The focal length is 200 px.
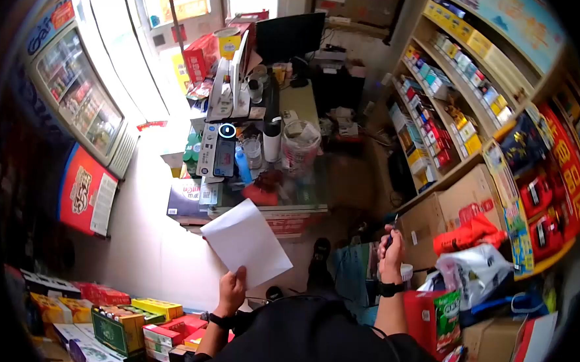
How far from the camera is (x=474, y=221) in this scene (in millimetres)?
446

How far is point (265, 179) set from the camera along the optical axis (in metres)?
0.79

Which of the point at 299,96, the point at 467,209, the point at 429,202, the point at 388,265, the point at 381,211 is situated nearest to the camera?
the point at 388,265

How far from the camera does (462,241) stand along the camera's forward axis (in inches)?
19.72

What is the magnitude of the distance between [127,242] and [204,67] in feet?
6.26

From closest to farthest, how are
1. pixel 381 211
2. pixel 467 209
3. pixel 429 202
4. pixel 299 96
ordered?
pixel 467 209, pixel 429 202, pixel 299 96, pixel 381 211

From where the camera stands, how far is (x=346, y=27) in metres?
1.11

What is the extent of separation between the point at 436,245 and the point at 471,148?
0.44m

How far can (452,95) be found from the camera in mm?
701

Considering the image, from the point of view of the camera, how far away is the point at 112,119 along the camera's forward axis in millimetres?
1529

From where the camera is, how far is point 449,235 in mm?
577

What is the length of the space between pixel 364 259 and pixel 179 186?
1.16 meters

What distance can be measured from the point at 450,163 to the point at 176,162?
1740mm

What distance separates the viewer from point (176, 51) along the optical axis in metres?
1.27

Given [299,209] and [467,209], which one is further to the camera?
[299,209]

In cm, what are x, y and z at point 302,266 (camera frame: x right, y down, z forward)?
(9.4, 66.8, 147.7)

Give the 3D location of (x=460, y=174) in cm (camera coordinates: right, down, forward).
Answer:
(72.0, -2.7, 63.0)

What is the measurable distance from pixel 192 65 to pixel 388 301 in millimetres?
1597

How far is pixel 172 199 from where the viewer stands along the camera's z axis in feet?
3.38

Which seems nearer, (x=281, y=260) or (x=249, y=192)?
(x=281, y=260)

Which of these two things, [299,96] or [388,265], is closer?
[388,265]

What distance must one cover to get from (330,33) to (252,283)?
1.57 meters

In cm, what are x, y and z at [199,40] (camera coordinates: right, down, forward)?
(-61.1, -93.3, 100.4)
